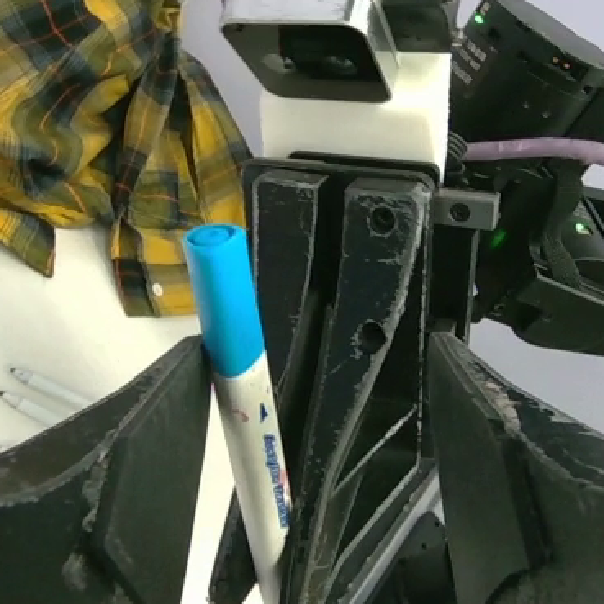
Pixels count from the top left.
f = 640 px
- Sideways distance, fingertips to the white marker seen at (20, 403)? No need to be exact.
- From here, 20 cm to the left.
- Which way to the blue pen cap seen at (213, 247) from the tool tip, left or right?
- Going by the photo, left.
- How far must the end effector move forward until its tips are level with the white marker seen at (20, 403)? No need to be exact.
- About 12 cm.
